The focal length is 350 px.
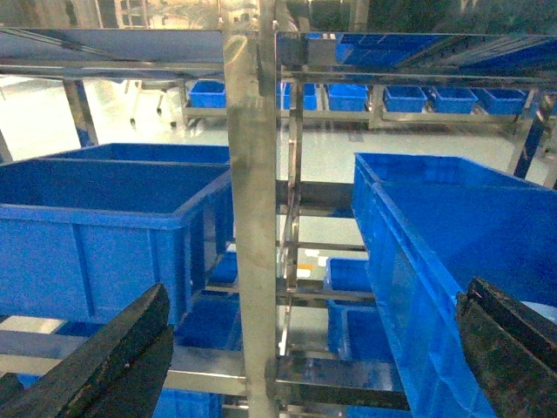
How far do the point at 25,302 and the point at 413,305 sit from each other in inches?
20.43

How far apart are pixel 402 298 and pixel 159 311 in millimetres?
393

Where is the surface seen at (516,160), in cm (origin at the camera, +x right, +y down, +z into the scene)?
(66.8, -16.3, 101.4)

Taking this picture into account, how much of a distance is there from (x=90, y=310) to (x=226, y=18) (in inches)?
16.76

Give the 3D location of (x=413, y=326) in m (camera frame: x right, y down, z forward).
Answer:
(0.141, 0.122, 0.388)

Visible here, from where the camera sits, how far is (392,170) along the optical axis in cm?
107.7

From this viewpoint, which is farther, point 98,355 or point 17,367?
point 17,367

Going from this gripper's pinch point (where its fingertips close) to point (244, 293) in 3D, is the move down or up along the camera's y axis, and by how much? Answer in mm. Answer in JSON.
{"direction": "down", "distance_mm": 54}

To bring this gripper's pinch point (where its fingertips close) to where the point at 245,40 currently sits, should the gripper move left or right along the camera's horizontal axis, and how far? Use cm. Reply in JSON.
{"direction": "left", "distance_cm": 3.5}

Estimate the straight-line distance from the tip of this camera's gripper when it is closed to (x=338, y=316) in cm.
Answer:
92.3

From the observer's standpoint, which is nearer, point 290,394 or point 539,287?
point 290,394

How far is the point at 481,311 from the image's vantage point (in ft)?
0.304

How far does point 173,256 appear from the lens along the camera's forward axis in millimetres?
444

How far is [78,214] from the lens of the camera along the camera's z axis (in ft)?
1.382

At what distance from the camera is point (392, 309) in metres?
0.486

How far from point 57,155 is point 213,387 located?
0.774 m

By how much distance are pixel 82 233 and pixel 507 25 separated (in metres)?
0.474

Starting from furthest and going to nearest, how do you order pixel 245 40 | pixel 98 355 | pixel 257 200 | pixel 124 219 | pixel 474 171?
pixel 474 171 → pixel 124 219 → pixel 257 200 → pixel 245 40 → pixel 98 355

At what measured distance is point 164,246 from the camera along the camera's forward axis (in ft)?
1.432

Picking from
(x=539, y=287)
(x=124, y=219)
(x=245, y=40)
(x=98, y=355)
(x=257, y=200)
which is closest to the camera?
(x=98, y=355)

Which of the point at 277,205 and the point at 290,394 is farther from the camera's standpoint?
the point at 290,394

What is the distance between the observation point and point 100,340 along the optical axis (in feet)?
0.245

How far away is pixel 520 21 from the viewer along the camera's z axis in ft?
0.723

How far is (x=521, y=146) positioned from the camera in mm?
989

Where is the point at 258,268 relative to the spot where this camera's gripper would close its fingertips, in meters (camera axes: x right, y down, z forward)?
(-0.034, 0.026, 0.230)

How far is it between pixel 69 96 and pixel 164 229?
0.845 metres

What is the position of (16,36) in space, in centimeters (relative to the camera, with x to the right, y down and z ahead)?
(-26.5, -17.8, 34.7)
